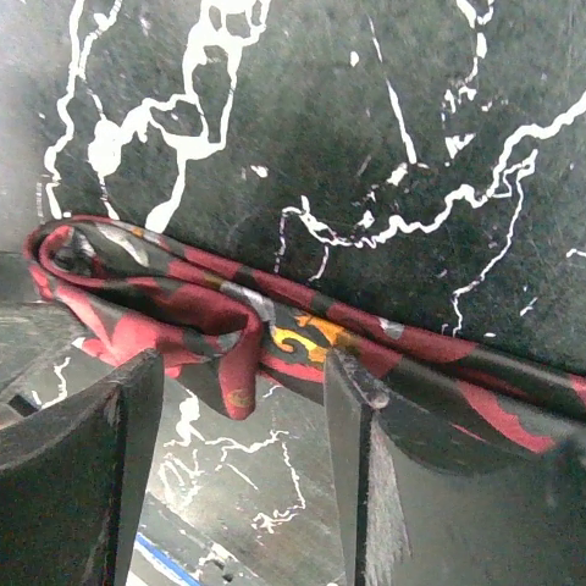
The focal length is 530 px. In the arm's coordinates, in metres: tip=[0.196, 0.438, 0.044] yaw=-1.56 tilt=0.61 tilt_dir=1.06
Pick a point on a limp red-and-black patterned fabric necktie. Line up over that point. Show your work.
Limp red-and-black patterned fabric necktie: at (236, 324)
Spot straight below the gripper: (263, 337)
Gap right in the image ≈ -0.010 m
Gap up in the image ≈ 0.000 m
Image right, in the arm's axes = (cos(yaw), sin(yaw)) = (cos(-1.56), sin(-1.56)) = (0.011, -1.000)
Image up, in the arm's axes = (-sin(yaw), cos(yaw)) = (1.000, 0.011)
Move = gap right * image right + gap up * image up = -0.010 * (0.011, -1.000) + 0.000 * (1.000, 0.011) = (0.000, 0.010) m
Target = tip + move = (0.196, 0.438) + (0.000, 0.010) = (0.196, 0.448) m
Length of the move = sqrt(0.000^2 + 0.010^2) = 0.010 m
Lined up already (within 0.02 m)? 0.010 < 0.02, so yes
